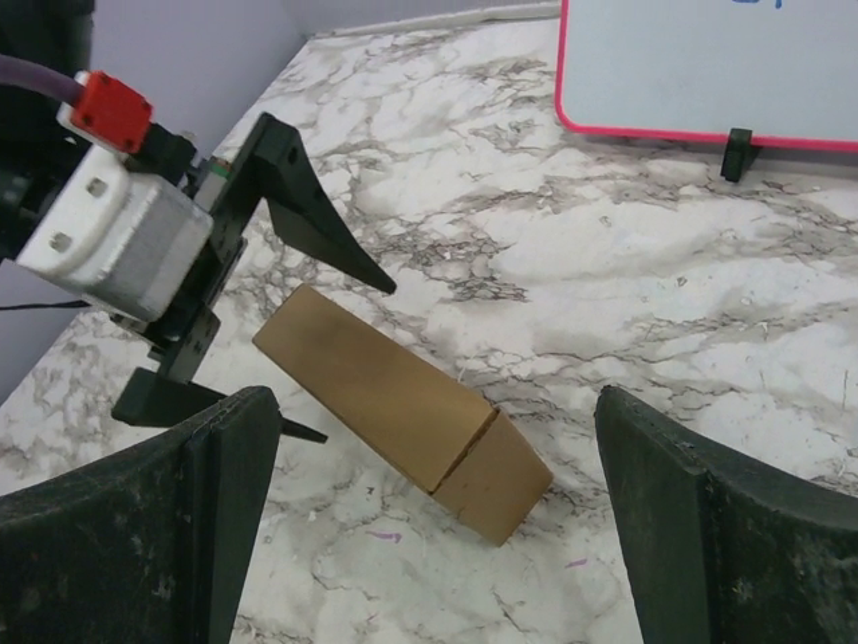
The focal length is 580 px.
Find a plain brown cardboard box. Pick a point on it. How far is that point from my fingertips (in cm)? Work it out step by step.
Where the fingertips would meet: at (434, 399), depth: about 14.9 cm
Plain brown cardboard box: at (421, 419), depth: about 28.3 cm
Forward = object depth - fingertip depth = 28.3 - 14.9 = 13.4 cm
Right of the fingertips: about -1.1 cm
Down from the fingertips: about 2.7 cm
Distance = sqrt(forward^2 + right^2 + down^2) = sqrt(13.4^2 + (-1.1)^2 + 2.7^2) = 13.7 cm
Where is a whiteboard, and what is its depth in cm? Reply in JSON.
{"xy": [841, 74], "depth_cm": 33.6}
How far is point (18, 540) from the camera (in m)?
0.061
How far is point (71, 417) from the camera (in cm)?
57.7
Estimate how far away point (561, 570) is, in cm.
30.9
